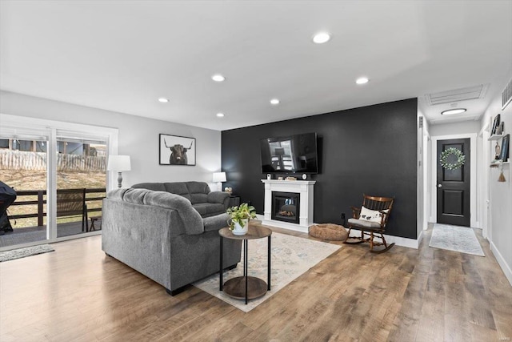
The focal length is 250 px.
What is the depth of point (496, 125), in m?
3.45
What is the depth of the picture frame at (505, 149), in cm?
296.5
